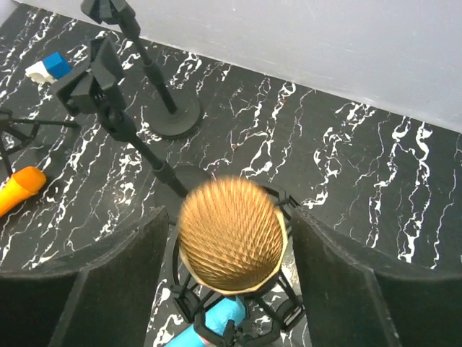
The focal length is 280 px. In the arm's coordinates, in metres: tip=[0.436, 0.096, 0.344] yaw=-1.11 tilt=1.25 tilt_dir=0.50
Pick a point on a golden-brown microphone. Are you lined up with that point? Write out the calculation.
Golden-brown microphone: at (233, 235)
Where the gripper would land if lowered straight down: (228, 214)
Offset right in the picture ≈ 0.006 m
Offset up in the picture ≈ -0.017 m
Picture right, in the arm's axes = (cos(yaw), sin(yaw)) = (cos(-1.11), sin(-1.11)) = (0.445, -0.896)
Picture up, in the arm's axes = (-sin(yaw), cos(yaw)) = (0.896, 0.445)
Move = offset right × picture right + offset up × picture up = 0.006 × (0.445, -0.896) + (-0.017) × (0.896, 0.445) = (-0.013, -0.013) m
New position = tip + move = (0.436, 0.096) + (-0.013, -0.013) = (0.423, 0.083) m
Distance to move = √((-0.013)² + (-0.013)²) = 0.018 m
Lined up (within 0.02 m)? 0.018 < 0.02, so yes
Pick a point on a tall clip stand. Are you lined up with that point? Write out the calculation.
Tall clip stand: at (177, 116)
Where the gripper would land if lowered straight down: (228, 214)
Offset right in the picture ≈ -0.134 m
Offset up in the picture ≈ 0.270 m
Picture right, in the arm's axes = (cos(yaw), sin(yaw)) = (cos(-1.11), sin(-1.11)) = (0.445, -0.896)
Picture up, in the arm's axes = (-sin(yaw), cos(yaw)) = (0.896, 0.445)
Move = offset right × picture right + offset up × picture up = -0.134 × (0.445, -0.896) + 0.270 × (0.896, 0.445) = (0.182, 0.240) m
New position = tip + move = (0.436, 0.096) + (0.182, 0.240) = (0.618, 0.336) m
Distance to move = √(0.182² + 0.240²) = 0.301 m
Lined up (within 0.02 m)? 0.301 ≥ 0.02, so no
